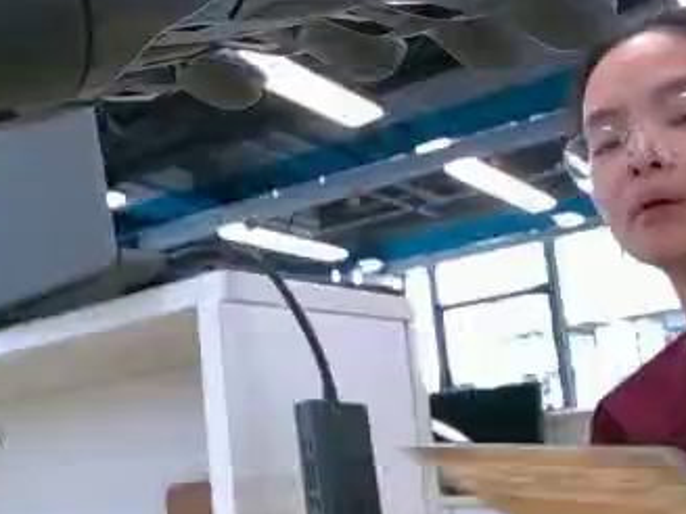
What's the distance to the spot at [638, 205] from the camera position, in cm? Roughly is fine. roughly 69 cm
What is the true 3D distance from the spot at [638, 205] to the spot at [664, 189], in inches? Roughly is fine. roughly 1 in
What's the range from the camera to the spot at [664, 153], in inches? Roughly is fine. roughly 26 in
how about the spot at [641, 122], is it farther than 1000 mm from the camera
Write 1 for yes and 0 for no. 0
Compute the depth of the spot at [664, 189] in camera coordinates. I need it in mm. roughly 675 mm
